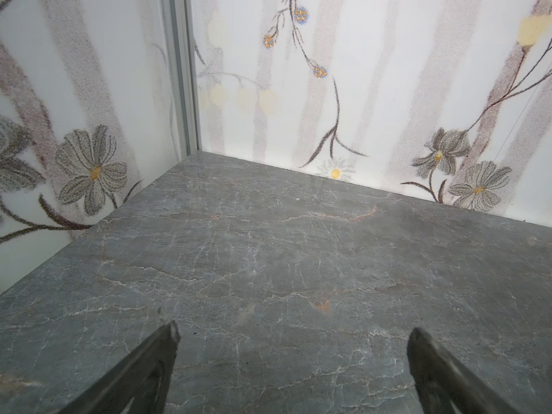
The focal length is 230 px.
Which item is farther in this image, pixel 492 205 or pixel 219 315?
pixel 492 205

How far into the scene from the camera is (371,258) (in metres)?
0.290

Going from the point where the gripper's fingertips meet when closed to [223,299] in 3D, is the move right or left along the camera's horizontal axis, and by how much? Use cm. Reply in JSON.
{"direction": "left", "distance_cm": 5.6}

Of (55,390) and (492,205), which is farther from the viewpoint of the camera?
(492,205)

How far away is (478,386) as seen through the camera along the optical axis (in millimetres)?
61

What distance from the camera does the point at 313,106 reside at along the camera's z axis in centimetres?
43.4

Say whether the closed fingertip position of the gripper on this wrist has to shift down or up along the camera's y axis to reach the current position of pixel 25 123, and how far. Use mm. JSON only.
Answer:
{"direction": "up", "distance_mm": 128}

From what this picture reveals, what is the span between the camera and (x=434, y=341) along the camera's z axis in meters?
0.078

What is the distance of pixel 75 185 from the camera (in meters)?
0.309

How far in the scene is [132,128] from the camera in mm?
376

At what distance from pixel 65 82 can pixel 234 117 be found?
0.255m

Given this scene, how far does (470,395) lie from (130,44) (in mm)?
463

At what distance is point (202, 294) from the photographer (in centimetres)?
23.3

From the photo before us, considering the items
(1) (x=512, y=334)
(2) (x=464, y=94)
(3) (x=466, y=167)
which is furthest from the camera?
(3) (x=466, y=167)

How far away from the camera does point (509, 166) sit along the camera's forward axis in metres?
0.406

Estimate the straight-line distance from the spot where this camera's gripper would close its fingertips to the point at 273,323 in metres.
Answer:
0.131

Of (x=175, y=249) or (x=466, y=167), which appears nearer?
(x=175, y=249)

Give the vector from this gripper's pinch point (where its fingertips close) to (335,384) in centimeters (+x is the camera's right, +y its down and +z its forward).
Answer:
(4.2, 8.1, 8.5)

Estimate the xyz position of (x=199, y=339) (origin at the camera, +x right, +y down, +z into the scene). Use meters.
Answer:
(-0.063, 0.104, 0.200)

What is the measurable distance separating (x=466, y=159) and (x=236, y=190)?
17.13 inches

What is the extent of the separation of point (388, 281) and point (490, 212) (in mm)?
373

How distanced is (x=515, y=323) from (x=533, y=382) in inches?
2.49

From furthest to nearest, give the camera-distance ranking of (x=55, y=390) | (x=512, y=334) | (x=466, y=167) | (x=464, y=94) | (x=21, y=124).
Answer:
(x=466, y=167) → (x=464, y=94) → (x=21, y=124) → (x=512, y=334) → (x=55, y=390)

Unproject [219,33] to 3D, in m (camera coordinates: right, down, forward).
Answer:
(-0.097, -0.282, 0.407)

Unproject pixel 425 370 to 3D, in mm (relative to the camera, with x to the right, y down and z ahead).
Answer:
(52, 53, 77)

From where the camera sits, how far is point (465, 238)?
0.342 m

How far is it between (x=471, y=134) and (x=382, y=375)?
1.401 feet
